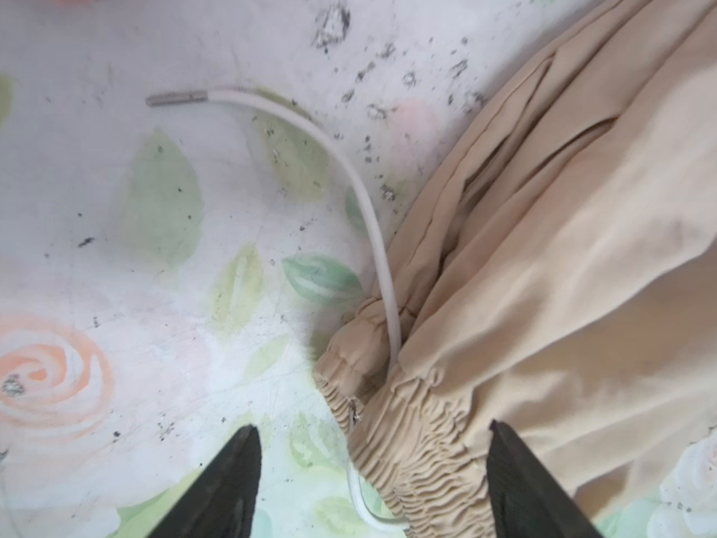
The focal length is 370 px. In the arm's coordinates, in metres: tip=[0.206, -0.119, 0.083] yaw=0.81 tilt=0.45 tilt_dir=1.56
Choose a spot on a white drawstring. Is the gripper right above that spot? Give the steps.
White drawstring: pixel (222, 95)
Where the gripper would land: (326, 354)
Offset right in the image: about -0.032 m
Offset up in the image: about 0.091 m
Image right, in the arm's axes = (cos(yaw), sin(yaw)) = (cos(0.81), sin(0.81)) = (0.689, 0.724)
Image up, in the arm's axes = (-sin(yaw), cos(yaw)) = (-0.724, 0.689)
Move = offset right * image right + offset up * image up = -0.032 * (0.689, 0.724) + 0.091 * (-0.724, 0.689) = (-0.088, 0.040) m
New position = tip + move = (0.206, -0.119) + (-0.088, 0.040) = (0.118, -0.079) m
Length of the move = sqrt((-0.088)^2 + 0.040^2) = 0.097 m
Lined up (within 0.02 m)? 0.097 >= 0.02, so no
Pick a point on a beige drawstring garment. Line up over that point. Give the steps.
Beige drawstring garment: pixel (655, 248)
Where the gripper would land: (326, 354)
Offset right in the image: about 0.120 m
Offset up in the image: about 0.038 m
Image right, in the arm's axes = (cos(yaw), sin(yaw)) = (cos(0.81), sin(0.81)) = (0.689, 0.724)
Image up, in the arm's axes = (-sin(yaw), cos(yaw)) = (-0.724, 0.689)
Move = offset right * image right + offset up * image up = 0.120 * (0.689, 0.724) + 0.038 * (-0.724, 0.689) = (0.055, 0.113) m
New position = tip + move = (0.206, -0.119) + (0.055, 0.113) = (0.261, -0.006) m
Length of the move = sqrt(0.055^2 + 0.113^2) = 0.126 m
Lined up before moving (within 0.02 m)? 0.126 >= 0.02, so no
